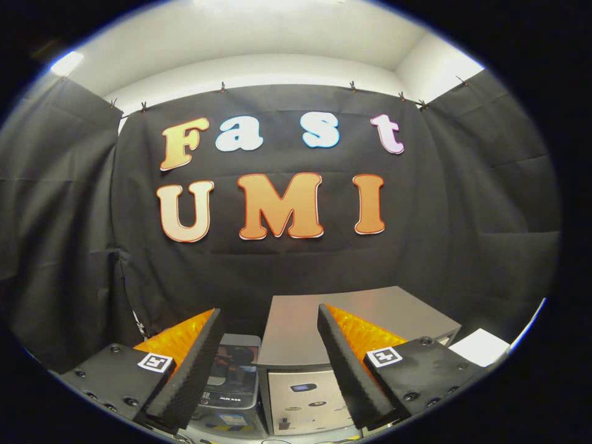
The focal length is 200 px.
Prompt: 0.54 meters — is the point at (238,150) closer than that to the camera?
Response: no

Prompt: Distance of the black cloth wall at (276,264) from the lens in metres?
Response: about 0.85 meters

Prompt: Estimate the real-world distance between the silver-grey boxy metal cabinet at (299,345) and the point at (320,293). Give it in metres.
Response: about 0.59 meters

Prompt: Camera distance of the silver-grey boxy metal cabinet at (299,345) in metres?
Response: about 0.29 meters

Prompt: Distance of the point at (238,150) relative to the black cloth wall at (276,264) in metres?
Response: about 0.63 meters

